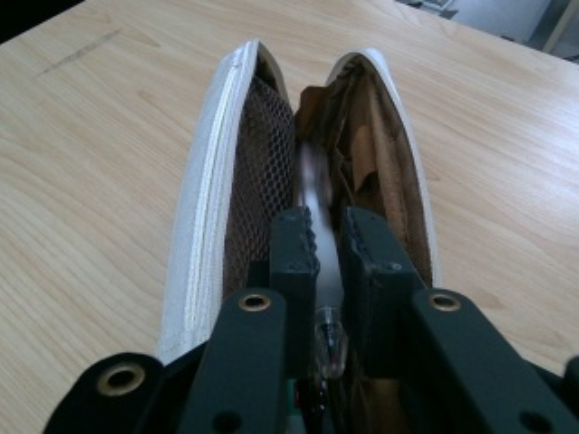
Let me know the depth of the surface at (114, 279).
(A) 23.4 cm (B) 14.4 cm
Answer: (A)
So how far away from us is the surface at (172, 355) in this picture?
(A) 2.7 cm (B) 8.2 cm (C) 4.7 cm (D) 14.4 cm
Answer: (B)
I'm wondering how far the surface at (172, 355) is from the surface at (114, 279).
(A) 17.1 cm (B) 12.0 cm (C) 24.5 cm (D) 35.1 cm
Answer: (A)
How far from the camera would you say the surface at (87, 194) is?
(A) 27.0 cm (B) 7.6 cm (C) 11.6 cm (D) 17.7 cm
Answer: (A)
